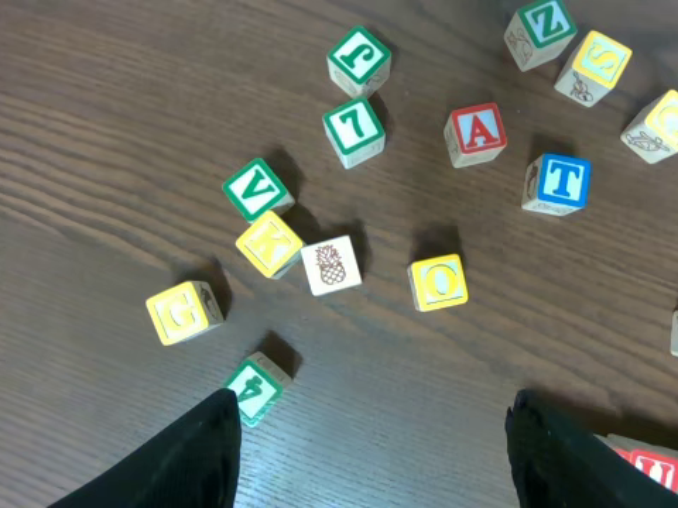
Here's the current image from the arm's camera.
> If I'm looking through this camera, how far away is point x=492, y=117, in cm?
About 27.7 centimeters from the camera.
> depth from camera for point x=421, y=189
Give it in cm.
I'd estimate 30.6 centimeters.
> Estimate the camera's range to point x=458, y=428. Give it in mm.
The depth is 290 millimeters.
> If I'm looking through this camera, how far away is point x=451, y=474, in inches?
I'd say 11.3 inches.
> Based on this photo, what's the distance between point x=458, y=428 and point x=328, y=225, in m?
Around 0.157 meters, point to point.
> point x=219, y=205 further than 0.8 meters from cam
no
